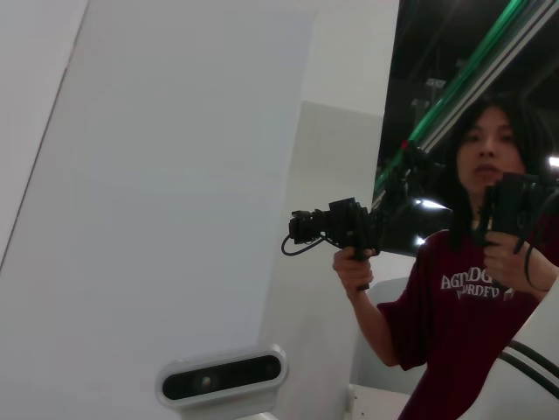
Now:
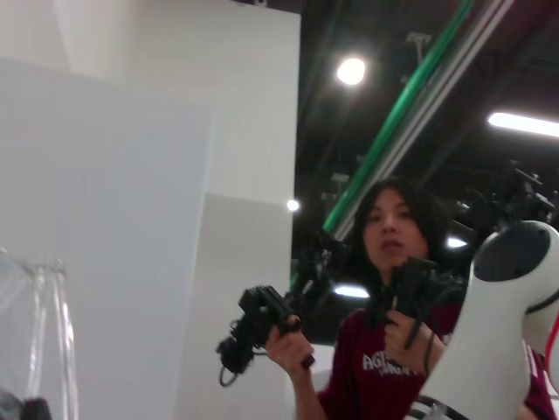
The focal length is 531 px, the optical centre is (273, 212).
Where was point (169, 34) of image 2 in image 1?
out of view
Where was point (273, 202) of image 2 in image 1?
[364, 112]
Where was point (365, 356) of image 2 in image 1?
[444, 277]
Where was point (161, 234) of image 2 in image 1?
[256, 148]
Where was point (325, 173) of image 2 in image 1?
[419, 78]
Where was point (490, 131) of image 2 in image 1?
out of view
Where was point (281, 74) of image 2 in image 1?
out of view
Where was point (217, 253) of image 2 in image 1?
[302, 161]
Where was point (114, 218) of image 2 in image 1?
[214, 130]
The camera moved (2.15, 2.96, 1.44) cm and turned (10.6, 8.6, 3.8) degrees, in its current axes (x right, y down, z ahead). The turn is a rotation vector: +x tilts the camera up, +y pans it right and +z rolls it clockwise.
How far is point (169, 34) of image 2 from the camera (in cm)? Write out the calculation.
Same point in image 1: out of view, so can't triangulate
Depth ~ 249.0 cm
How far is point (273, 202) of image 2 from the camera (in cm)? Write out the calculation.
Same point in image 1: (364, 112)
Lens distortion: small
With the camera's turn undone = (364, 112) rotated by (-10.6, -8.6, -3.8) degrees = (279, 209)
Parallax in y = 209 - 202 = 7 px, too small to triangulate
Depth ~ 218.3 cm
